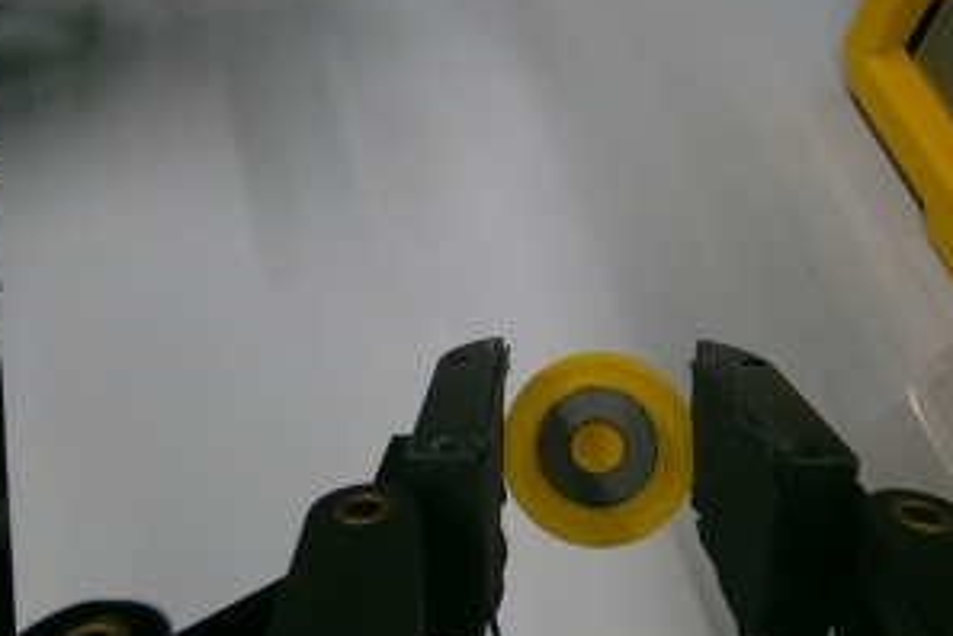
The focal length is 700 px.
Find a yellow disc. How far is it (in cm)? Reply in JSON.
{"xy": [598, 371], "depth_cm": 8.7}
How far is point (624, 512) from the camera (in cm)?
8.5
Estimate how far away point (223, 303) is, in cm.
25.4
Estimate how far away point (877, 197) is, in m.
0.260
